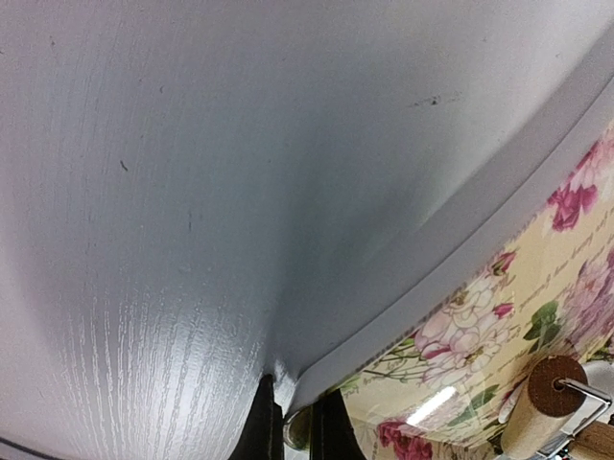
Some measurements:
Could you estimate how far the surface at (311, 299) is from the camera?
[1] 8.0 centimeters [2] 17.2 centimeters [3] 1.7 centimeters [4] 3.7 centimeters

[1] 8.0 centimeters

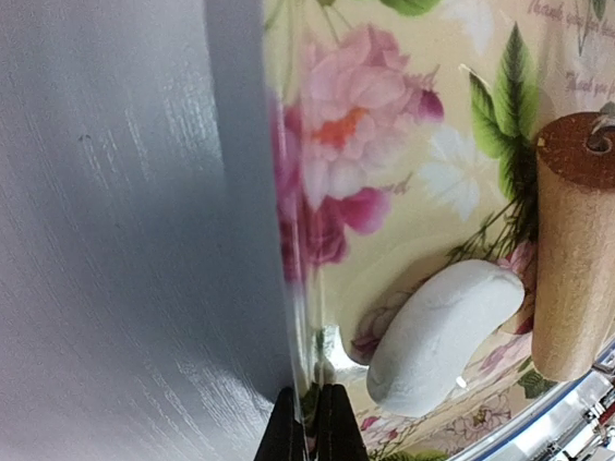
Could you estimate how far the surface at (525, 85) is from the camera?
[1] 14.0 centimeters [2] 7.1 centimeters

[2] 7.1 centimeters

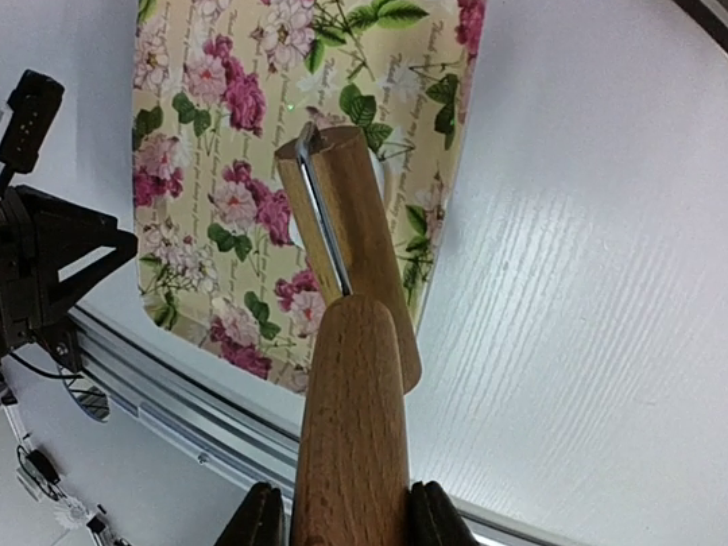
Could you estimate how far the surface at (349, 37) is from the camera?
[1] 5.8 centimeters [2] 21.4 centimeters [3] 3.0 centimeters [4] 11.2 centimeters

[2] 21.4 centimeters

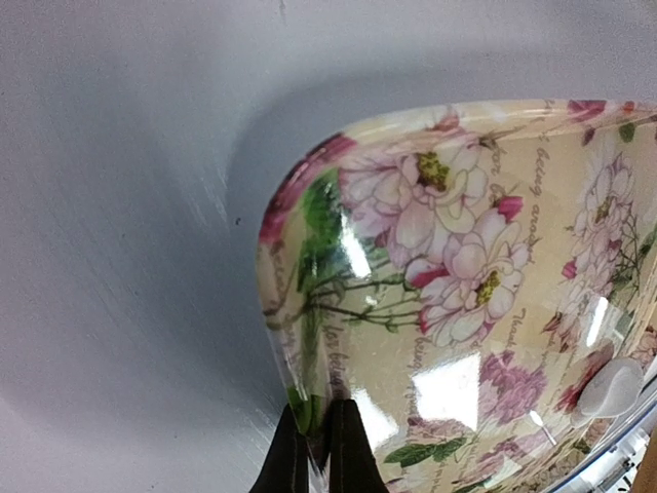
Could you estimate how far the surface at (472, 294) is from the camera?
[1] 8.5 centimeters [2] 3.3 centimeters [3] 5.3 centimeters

[1] 8.5 centimeters

